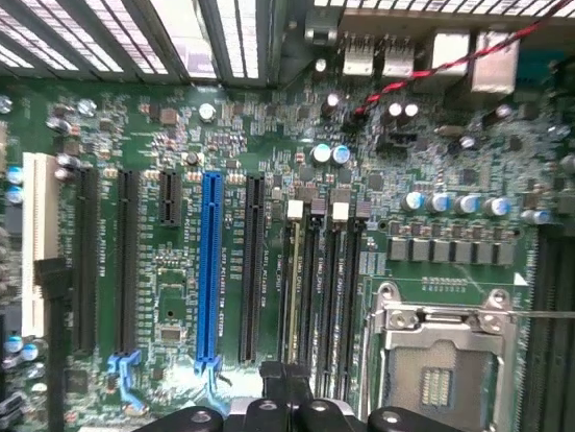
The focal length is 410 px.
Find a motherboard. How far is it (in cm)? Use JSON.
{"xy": [236, 230], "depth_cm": 20.3}
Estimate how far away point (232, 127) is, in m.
0.200
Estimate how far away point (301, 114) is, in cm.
19.8
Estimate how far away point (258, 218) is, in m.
0.196
